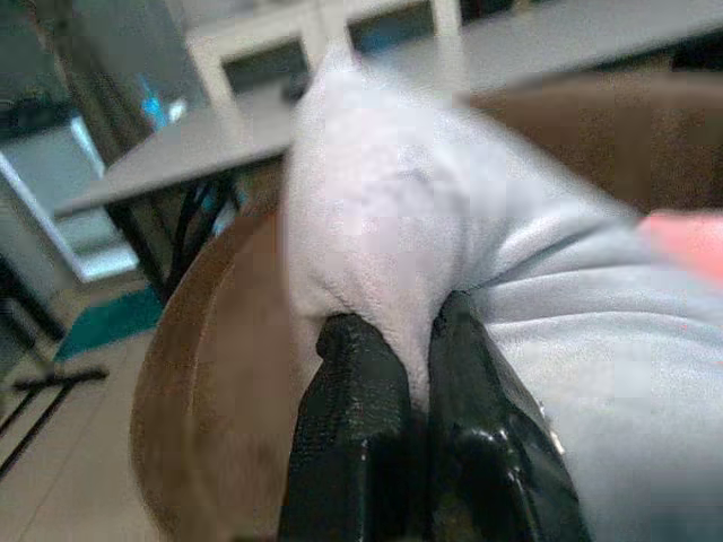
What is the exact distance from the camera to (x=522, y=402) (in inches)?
2.58

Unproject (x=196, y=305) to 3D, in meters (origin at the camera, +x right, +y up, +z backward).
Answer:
(-0.192, -0.042, -0.517)

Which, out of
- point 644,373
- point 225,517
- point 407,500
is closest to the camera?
point 407,500

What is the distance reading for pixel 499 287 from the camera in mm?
105

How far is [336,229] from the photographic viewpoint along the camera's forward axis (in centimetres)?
8.2

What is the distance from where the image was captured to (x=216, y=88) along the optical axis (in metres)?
1.268

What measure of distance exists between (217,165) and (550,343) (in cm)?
73.5

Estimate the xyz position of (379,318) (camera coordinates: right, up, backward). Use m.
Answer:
(0.002, -0.008, -0.074)

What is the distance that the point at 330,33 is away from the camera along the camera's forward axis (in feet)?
4.008

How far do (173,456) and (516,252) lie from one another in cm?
43.8

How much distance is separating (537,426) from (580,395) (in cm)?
2.3

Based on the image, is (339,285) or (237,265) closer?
(339,285)

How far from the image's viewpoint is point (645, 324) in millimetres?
102

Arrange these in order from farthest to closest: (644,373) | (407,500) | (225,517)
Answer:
(225,517) > (644,373) > (407,500)

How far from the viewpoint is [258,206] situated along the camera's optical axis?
23.85 inches

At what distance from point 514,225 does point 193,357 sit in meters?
0.439

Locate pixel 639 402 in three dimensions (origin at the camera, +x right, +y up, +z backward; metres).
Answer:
(0.048, -0.024, -0.081)

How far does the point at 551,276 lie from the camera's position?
11.2 cm

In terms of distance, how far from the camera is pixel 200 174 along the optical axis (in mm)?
747

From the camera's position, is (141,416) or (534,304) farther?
(141,416)

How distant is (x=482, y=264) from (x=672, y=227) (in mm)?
457

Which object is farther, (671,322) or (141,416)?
(141,416)

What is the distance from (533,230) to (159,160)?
0.886 m
